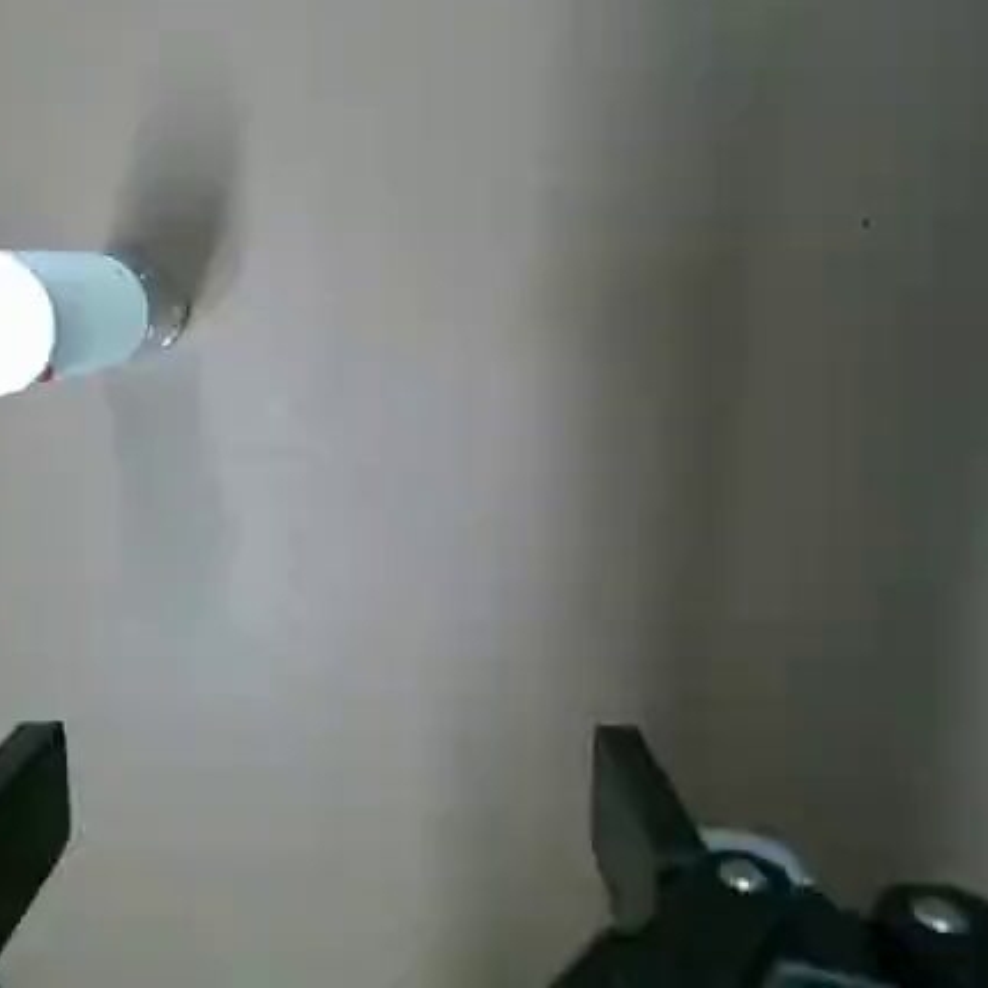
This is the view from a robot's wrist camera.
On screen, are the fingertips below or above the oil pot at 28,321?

The fingertips appear below the oil pot at 28,321 in the picture.

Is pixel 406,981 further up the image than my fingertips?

No.

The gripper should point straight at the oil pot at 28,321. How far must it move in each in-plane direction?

Shift 5.5 inches left and 3.0 inches up.

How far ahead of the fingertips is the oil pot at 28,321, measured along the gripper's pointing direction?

About 8.5 inches.

